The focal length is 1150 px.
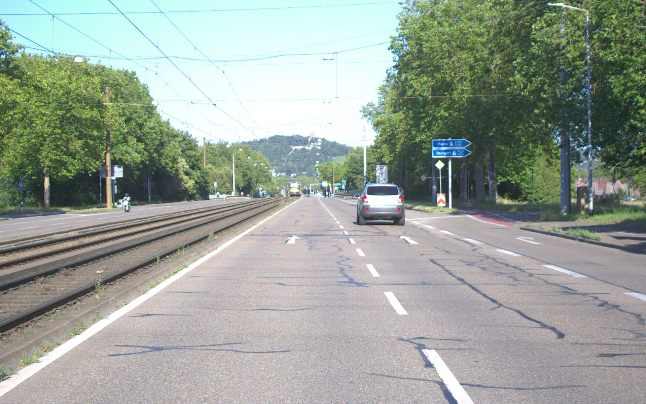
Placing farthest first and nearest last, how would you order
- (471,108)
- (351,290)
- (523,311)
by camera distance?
(471,108) > (351,290) > (523,311)

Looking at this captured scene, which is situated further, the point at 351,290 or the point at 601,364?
the point at 351,290

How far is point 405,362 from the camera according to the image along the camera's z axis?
10016mm

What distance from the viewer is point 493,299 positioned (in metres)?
15.8

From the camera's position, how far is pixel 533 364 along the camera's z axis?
9986 millimetres

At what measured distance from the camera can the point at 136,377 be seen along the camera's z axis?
30.2ft

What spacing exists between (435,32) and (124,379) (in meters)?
72.3

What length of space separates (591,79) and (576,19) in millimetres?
3293

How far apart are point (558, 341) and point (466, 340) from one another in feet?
2.96

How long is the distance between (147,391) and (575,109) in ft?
146

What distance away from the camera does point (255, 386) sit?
8.87 metres

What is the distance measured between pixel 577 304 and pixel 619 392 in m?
6.59

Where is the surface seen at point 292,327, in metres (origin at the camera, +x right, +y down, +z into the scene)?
(-0.31, 1.40, 12.52)

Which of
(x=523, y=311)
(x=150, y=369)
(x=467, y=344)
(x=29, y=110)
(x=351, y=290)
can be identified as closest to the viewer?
(x=150, y=369)

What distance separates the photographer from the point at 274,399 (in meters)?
8.28

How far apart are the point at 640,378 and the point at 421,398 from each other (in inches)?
82.0

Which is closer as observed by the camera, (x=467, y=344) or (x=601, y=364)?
(x=601, y=364)

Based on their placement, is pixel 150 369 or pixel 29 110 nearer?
pixel 150 369

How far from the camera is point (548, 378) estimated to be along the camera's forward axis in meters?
9.26

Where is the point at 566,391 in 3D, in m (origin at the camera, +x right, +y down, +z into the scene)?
(1.85, 1.45, 8.68)

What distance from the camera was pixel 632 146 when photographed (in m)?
47.9

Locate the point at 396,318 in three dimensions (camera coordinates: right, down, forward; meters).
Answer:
(0.87, 1.39, 13.33)

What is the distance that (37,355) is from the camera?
10041 mm
